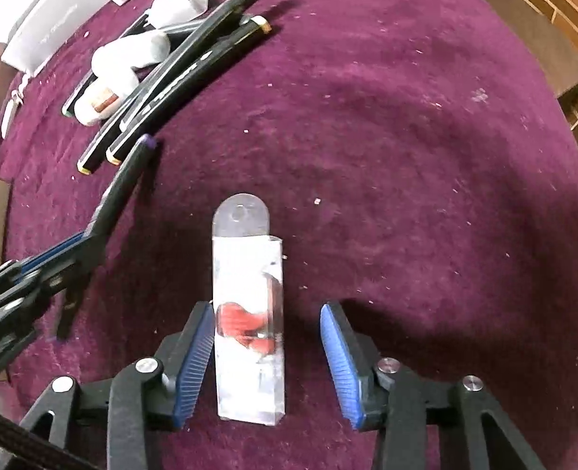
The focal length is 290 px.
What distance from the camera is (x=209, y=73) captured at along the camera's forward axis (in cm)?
16.2

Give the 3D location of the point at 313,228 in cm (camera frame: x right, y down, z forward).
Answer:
(1.1, -0.3, 13.3)

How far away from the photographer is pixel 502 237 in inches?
4.07

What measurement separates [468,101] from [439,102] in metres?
0.02

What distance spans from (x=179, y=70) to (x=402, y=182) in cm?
15.6

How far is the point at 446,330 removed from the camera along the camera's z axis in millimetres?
106

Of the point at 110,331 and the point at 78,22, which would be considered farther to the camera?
the point at 78,22

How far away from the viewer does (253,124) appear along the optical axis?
0.15 metres

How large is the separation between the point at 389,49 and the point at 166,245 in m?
0.17

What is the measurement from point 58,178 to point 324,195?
0.858 ft

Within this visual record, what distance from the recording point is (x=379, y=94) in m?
0.13

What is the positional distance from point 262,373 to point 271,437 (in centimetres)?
4.2

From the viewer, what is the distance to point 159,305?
0.15m

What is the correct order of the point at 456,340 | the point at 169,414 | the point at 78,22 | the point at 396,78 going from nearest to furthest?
the point at 169,414 → the point at 456,340 → the point at 396,78 → the point at 78,22

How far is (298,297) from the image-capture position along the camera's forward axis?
0.13 m

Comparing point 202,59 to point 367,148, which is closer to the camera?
point 367,148

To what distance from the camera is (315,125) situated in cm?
14.1

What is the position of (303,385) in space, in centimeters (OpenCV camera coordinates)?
(0.7, 6.8, 12.1)

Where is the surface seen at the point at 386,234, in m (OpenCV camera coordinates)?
(0.042, 0.000, 0.122)

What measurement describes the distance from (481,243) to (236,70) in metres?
0.17

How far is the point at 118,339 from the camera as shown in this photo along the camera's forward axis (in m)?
0.16

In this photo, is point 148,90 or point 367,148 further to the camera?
point 148,90

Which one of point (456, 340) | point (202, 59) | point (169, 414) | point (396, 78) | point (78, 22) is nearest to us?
point (169, 414)
